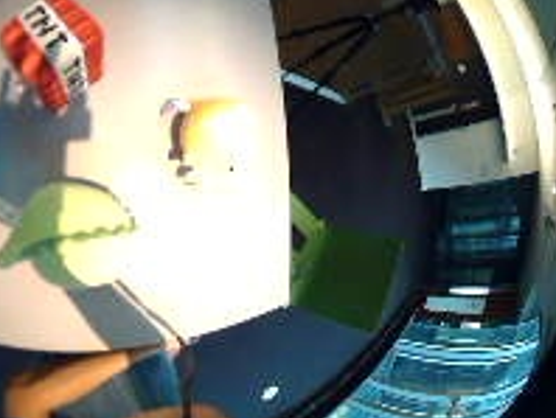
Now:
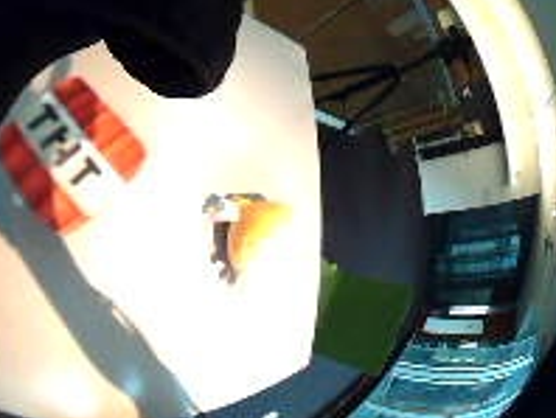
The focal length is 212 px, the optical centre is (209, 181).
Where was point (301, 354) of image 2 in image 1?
[271, 291]
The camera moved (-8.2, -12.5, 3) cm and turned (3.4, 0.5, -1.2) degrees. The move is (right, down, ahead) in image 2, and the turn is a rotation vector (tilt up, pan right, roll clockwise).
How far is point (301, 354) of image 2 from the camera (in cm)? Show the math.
In image 1: (271, 291)
Lens distortion: too large to triangulate
Depth by eye ≈ 34.8 cm
